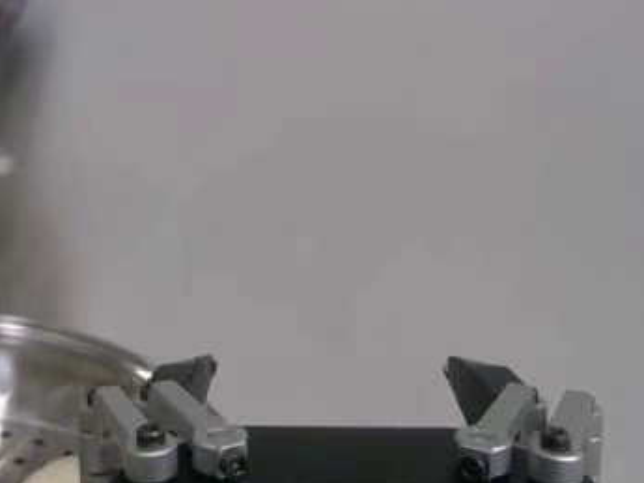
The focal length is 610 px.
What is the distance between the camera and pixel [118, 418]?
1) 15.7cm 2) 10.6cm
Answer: 1)
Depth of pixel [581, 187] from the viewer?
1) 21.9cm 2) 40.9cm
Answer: 2)
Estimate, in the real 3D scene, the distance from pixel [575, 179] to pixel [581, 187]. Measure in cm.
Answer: 0.7cm
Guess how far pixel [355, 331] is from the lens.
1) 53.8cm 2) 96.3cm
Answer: 1)
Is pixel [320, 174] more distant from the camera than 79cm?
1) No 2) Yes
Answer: 1)
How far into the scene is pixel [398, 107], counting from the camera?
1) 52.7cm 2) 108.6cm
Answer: 1)
